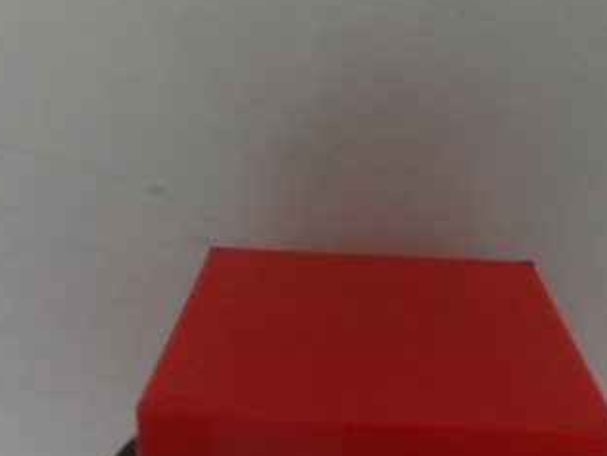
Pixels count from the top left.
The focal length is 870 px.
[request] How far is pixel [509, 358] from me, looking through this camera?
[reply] about 0.113m
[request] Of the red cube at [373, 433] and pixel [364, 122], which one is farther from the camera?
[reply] pixel [364, 122]
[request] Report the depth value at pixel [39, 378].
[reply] about 0.157m
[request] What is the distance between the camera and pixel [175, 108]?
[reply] about 0.140m
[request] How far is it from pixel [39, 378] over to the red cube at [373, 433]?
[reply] about 0.083m
